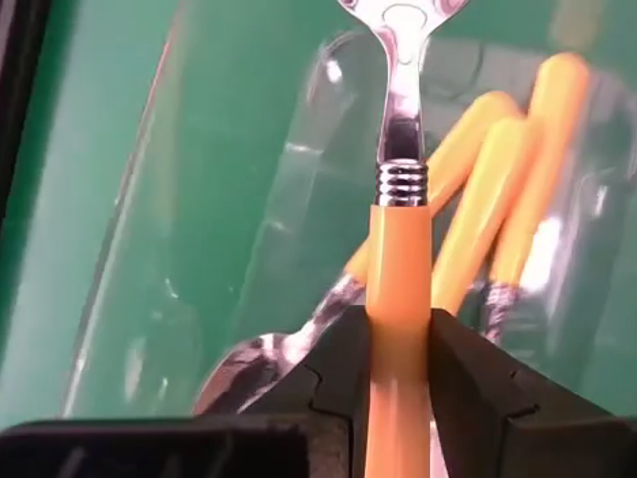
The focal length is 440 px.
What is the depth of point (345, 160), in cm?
19.4
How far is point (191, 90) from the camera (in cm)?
20.5
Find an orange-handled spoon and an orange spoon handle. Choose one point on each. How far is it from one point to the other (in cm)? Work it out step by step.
Orange-handled spoon: pixel (564, 72), depth ~ 17.8 cm
Orange spoon handle: pixel (504, 162), depth ~ 17.6 cm
Offset across the image ~ 4.5 cm
Depth offset = 17.8 - 17.6 = 0.2 cm
Total distance = sqrt(offset across the image**2 + depth offset**2) = sqrt(4.5**2 + 0.2**2) = 4.5 cm
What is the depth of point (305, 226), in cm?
19.5
